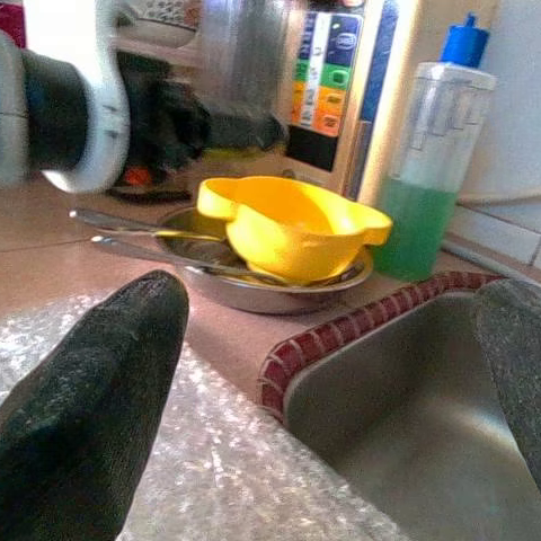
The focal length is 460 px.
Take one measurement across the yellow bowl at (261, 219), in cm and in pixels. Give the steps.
Real span ≈ 11.9 cm
Opposite edges: (199, 197), (357, 253)
Apparent span = √((357 − 199)² + (253 − 197)²) = 168 px
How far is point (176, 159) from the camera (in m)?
0.203
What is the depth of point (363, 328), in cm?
32.8
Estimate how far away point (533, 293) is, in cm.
8.8
